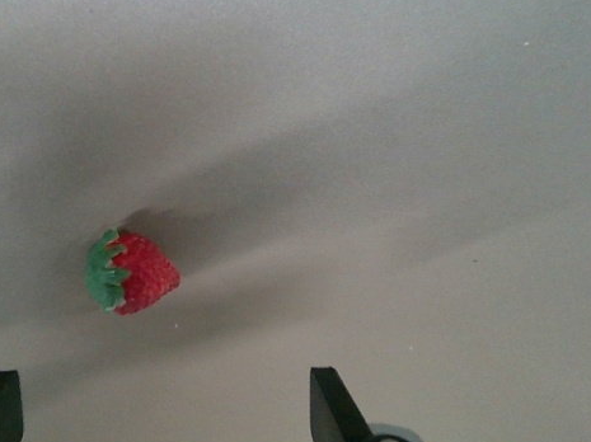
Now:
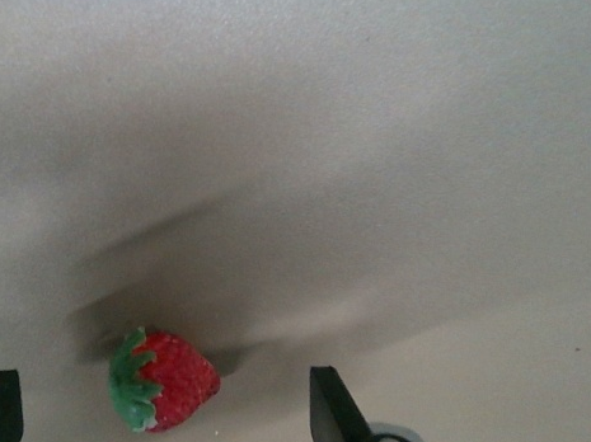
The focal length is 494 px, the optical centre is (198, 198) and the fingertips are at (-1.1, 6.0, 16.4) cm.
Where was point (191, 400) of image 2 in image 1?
[154, 286]
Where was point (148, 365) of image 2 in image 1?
[119, 255]
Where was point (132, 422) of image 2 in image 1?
[105, 302]
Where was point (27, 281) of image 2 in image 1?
[15, 198]
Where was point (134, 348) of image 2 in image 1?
[107, 244]
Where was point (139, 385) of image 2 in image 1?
[111, 271]
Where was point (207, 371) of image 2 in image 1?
[169, 267]
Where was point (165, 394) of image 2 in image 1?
[133, 278]
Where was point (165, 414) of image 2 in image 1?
[133, 295]
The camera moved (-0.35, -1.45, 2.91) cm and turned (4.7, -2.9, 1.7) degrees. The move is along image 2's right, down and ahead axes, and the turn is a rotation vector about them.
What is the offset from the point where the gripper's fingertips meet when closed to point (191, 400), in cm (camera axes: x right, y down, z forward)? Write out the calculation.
Match in image 1: (154, 286)
Lens distortion: small
With the camera's turn undone = (154, 286) rotated by (-4.7, 2.9, -1.7) degrees = (182, 329)
Shift in y = 329 − 400 = -71 px
Pixels from centre = 329 − 198 = 131 px
Depth = (focal length × move down − pixels from centre × move ahead) ÷ shift = (494 × (-1.45) − 131 × 2.91) ÷ (-71) = (-716.3 − 381.21) ÷ (-71) = -1097.51 ÷ (-71) = 15.5 cm
Right of the camera = (x − centre x) × depth ÷ focal length = (191 − 198) × 15.5 ÷ 494 = -0.2 cm
Down from the camera = (y − centre y) × depth ÷ focal length = (400 − 198) × 15.5 ÷ 494 = 6.3 cm
From the fingertips = (right, down, depth) − fingertips = (-0.2, 6.3, 15.5) − (-1.1, 6.0, 16.4) = (0.9, 0.3, -0.9) cm
Between the fingers? yes
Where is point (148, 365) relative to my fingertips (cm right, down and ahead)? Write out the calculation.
Match in image 1: (119, 255)
Lens distortion: small
With the camera's turn undone = (119, 255) rotated by (-4.7, 2.9, -1.7) degrees = (146, 298)
Shift in y = 298 − 365 = -67 px
Pixels from centre = 298 − 198 = 100 px
Depth = (focal length × move down − pixels from centre × move ahead) ÷ shift = (494 × (-1.45) − 100 × 2.91) ÷ (-67) = (-716.3 − 291) ÷ (-67) = -1007.3 ÷ (-67) = 15.0 cm
Right of the camera = (x − centre x) × depth ÷ focal length = (148 − 198) × 15.0 ÷ 494 = -1.5 cm
Down from the camera = (y − centre y) × depth ÷ focal length = (365 − 198) × 15.0 ÷ 494 = 5.1 cm
From the fingertips = (right, down, depth) − fingertips = (-1.5, 5.1, 15.0) − (-1.1, 6.0, 16.4) = (-0.4, -0.9, -1.4) cm
Between the fingers? maybe
